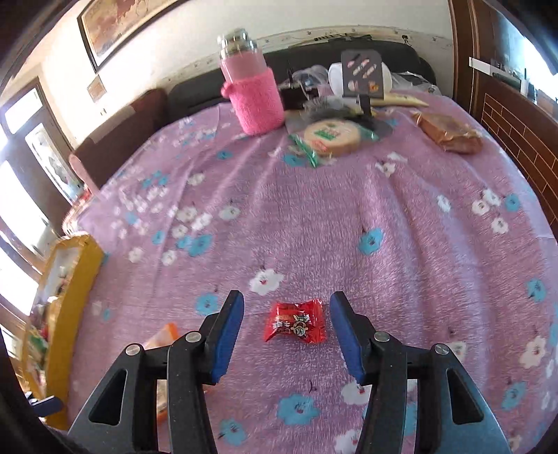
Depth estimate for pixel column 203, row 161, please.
I'd estimate 29 cm.
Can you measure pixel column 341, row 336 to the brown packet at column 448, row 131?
approx 27 cm
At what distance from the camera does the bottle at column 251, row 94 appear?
It's about 26 cm away.
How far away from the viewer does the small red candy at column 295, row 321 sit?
The depth is 13 cm.
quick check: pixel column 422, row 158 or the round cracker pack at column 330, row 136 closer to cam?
Pixel column 422, row 158, it seems.
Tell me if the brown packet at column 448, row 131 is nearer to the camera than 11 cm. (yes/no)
no
